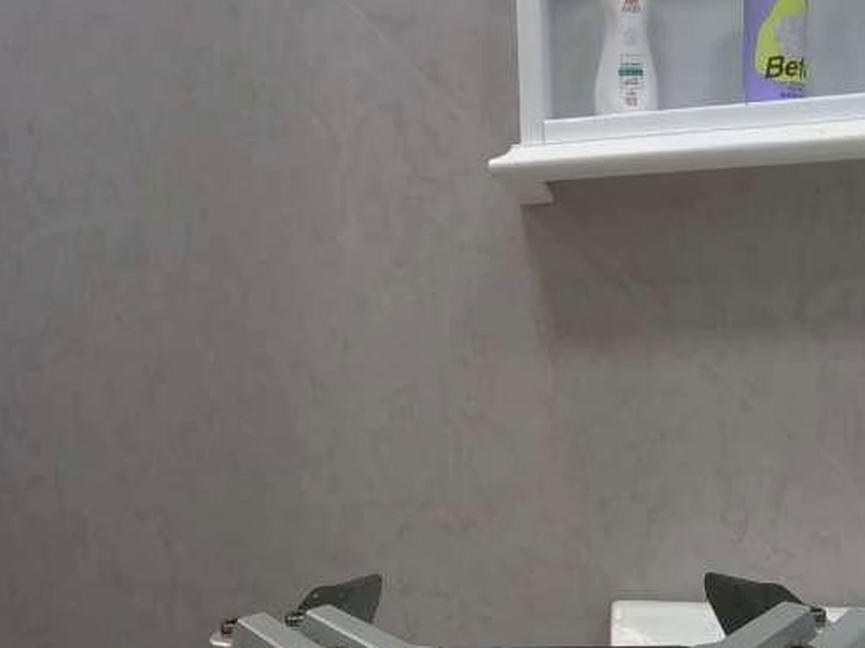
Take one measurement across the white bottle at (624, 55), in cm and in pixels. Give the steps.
Actual size ≈ 3.7 cm
Endpoints: (601, 55), (650, 55)
Size in the image = 650 - 601 = 49 px
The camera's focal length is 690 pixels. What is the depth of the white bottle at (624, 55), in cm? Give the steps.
Depth = focal length × actual size / size in the image = 690 × 3.7 / 49 = 52.1 cm
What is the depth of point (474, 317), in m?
0.635
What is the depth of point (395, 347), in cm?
65.4
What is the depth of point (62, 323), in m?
0.715
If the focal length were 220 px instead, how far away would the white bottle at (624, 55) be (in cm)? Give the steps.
Depth = focal length × actual size / size in the image = 220 × 3.7 / 49 = 16.6 cm
